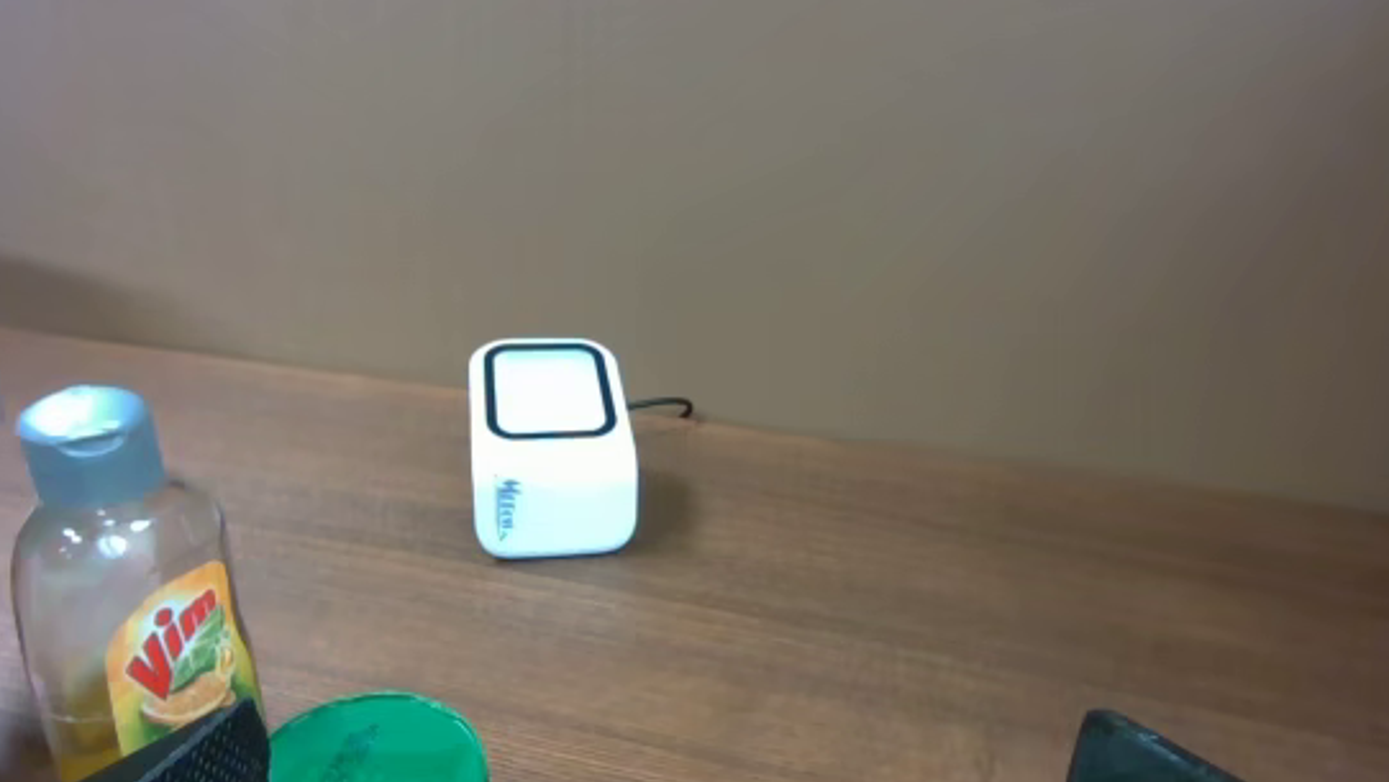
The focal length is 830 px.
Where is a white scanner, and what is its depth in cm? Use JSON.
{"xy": [554, 447], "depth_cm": 44.8}
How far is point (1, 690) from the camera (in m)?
0.347
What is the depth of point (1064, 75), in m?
0.501
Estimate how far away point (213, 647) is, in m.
0.255
